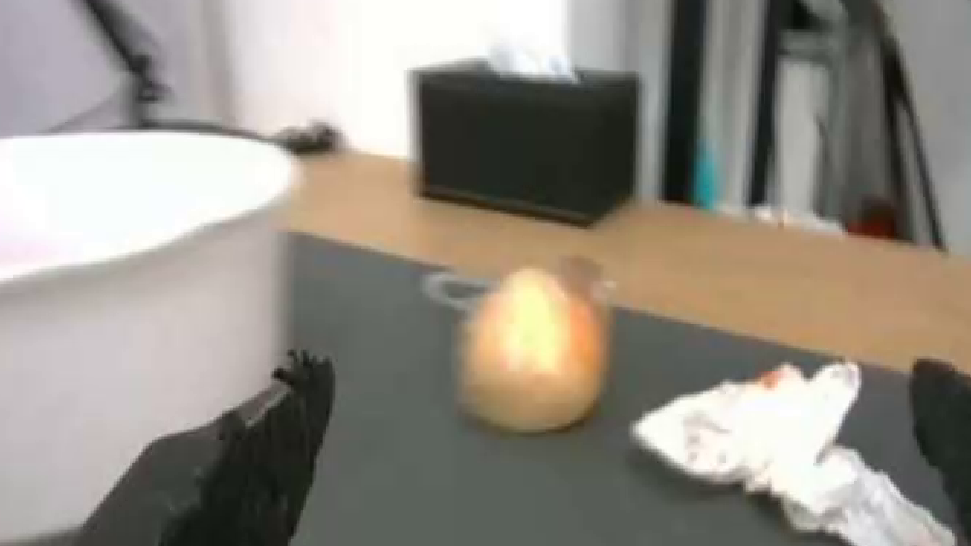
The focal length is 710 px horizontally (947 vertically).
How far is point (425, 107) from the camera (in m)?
0.711
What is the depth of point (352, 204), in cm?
71.0
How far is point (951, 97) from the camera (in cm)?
245.4
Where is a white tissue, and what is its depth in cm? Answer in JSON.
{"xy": [760, 435], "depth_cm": 32.3}
